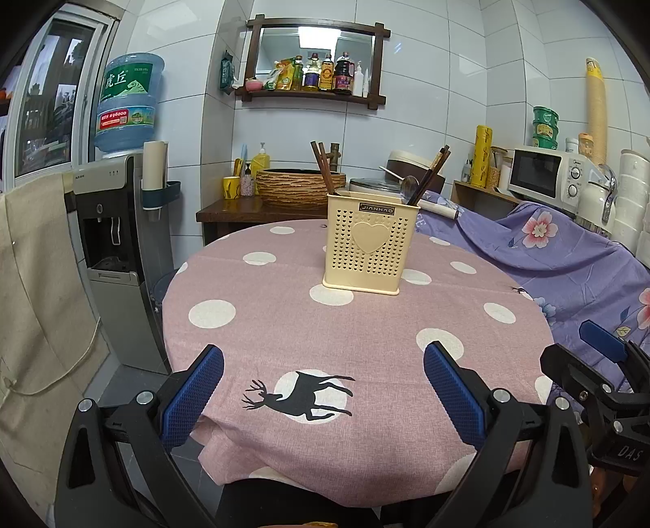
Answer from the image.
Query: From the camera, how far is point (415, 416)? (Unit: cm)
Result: 21 centimeters
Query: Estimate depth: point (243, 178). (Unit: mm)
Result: 1110 millimeters
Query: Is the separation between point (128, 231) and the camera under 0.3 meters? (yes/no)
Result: no
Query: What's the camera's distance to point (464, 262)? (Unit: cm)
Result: 60 centimeters
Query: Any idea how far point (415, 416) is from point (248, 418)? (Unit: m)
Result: 0.16 meters
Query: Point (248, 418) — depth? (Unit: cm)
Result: 19 centimeters
